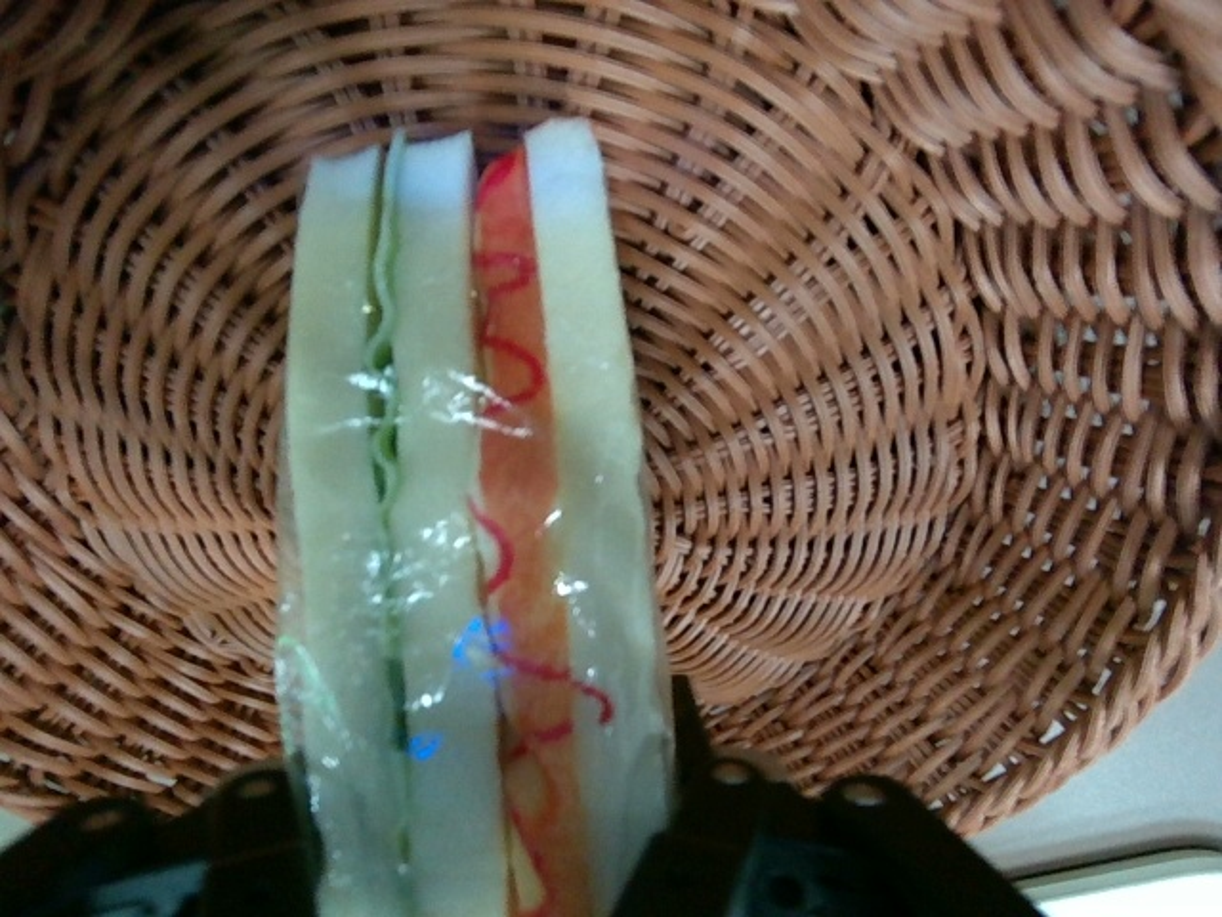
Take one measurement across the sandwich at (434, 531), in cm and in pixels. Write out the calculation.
Physical size ≈ 5.1 cm
Endpoints: (283, 546), (644, 511)
Size in the image = √((644 − 283)² + (546 − 511)²) = 363 px
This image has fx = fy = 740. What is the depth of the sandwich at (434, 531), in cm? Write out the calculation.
Distance from the camera = focal length × physical size / size in the image = 740 × 5.1 / 363 = 10.4 cm
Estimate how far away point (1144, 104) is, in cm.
9.7
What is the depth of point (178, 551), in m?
0.19
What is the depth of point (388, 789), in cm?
9.9
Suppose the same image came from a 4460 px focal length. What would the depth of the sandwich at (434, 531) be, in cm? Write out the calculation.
Distance from the camera = focal length × physical size / size in the image = 4460 × 5.1 / 363 = 62.7 cm
